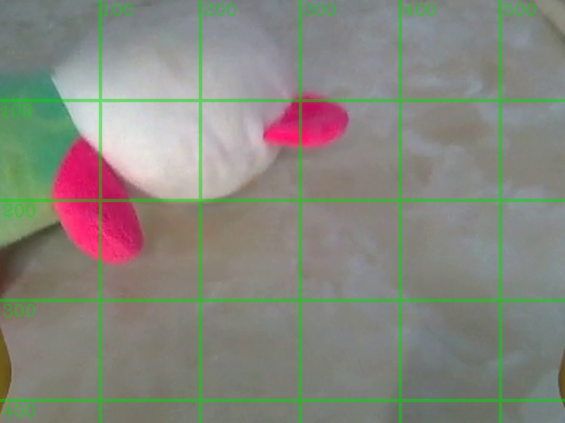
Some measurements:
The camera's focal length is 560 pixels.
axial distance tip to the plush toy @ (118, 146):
13.3 cm
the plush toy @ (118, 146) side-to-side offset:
6.6 cm to the left
